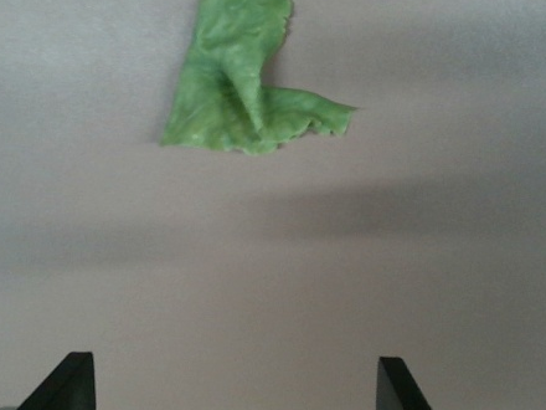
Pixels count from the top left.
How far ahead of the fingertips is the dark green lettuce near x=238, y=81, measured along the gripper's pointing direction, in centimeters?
10.8 centimeters

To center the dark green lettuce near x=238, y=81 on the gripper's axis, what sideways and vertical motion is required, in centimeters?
left by 0.5 centimeters, up by 11.7 centimeters

